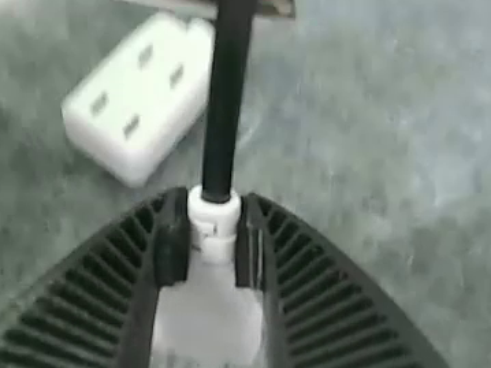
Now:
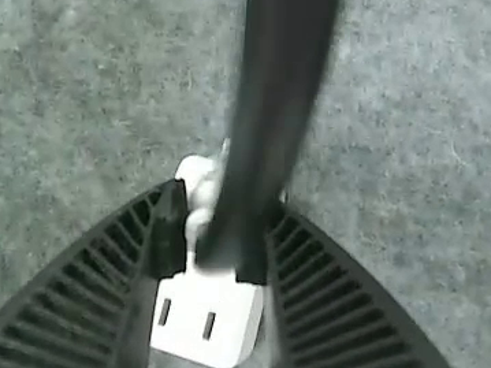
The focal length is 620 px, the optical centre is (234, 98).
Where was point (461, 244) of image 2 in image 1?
[328, 142]
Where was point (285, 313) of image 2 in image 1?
on the gripper
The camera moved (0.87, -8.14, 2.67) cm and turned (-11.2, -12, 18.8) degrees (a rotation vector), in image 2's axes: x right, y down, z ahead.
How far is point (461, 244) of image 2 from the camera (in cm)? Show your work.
In image 1: (328, 142)
Lens distortion: small
With the camera's turn undone = (328, 142) rotated by (11.2, 12, -18.8) degrees = (457, -36)
Parallax in y = -36 − 244 = -280 px
Pixels from centre = -36 − 98 = -134 px
Depth = (focal length × move down − pixels from centre × move ahead) / parallax = (620 × (-8.14) − (-134) × 2.67) / (-280) = (-5046.8 − (-357.78)) / (-280) = -4689.02 / (-280) = 16.7 cm
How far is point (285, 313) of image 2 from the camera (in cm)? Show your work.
In image 1: it moves with the camera, so can't triangulate
Estimated depth ≈ 9.5 cm
